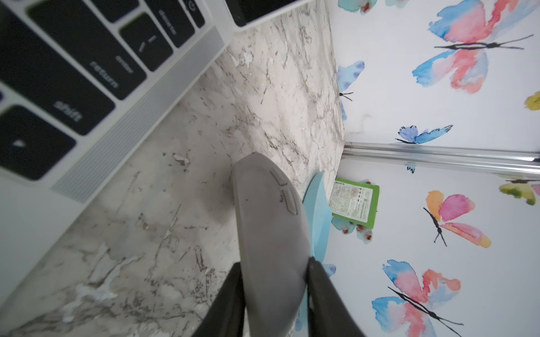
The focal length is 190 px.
Query: To line the tool tip up with the laptop, do you move up or down in the image?
Result: Up
Query: Horizontally speaking, is the laptop right of the tool tip?
Result: No
Query: Along the gripper's pointing direction, how far is the fingertip plane from the laptop?
Result: Around 0.018m
